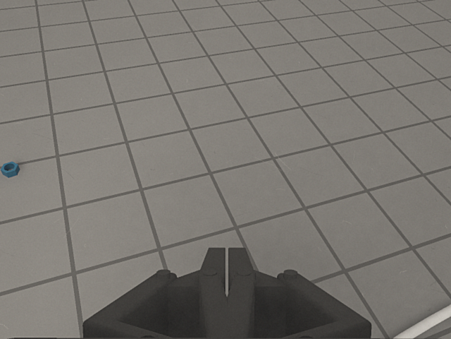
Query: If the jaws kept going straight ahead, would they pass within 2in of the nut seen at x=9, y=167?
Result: No.
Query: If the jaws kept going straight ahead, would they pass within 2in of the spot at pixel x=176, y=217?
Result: Yes.
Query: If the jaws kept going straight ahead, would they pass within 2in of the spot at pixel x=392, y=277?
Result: No.
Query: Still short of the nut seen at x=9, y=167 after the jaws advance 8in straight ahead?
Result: No.
